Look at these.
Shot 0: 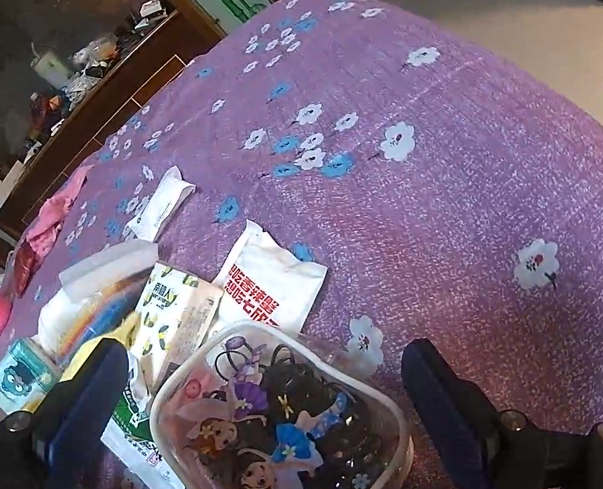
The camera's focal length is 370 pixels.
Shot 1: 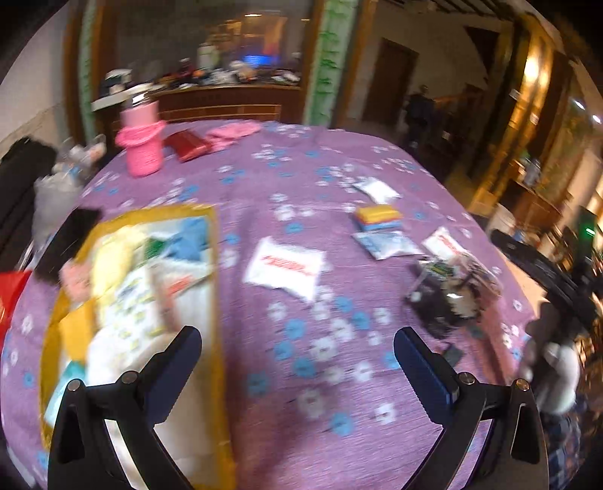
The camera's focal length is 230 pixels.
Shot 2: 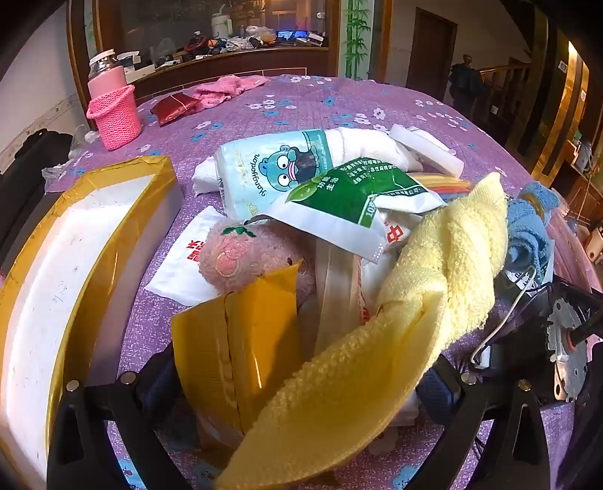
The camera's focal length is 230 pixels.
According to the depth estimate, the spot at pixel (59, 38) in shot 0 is 100 centimetres from the camera.
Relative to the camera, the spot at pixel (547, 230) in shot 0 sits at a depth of 12 centimetres.
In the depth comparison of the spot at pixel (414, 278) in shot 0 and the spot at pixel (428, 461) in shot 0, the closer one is the spot at pixel (428, 461) in shot 0.
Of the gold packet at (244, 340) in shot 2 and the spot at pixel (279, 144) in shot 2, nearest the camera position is the gold packet at (244, 340) in shot 2.
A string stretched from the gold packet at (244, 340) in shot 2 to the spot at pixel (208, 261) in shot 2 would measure 4 centimetres.
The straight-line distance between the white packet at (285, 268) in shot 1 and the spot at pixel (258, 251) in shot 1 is 4 centimetres.
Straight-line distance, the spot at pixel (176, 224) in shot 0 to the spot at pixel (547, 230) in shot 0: 26 centimetres.
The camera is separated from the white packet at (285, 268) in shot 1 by 26 centimetres.
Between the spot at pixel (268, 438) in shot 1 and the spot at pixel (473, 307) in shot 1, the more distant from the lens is the spot at pixel (473, 307) in shot 1.
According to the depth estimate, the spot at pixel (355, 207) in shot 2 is 9 centimetres from the camera.
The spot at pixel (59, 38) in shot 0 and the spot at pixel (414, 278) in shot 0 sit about 147 centimetres from each other.
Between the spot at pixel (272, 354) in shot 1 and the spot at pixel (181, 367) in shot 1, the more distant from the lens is the spot at pixel (272, 354) in shot 1.
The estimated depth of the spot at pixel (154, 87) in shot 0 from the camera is 107 centimetres.
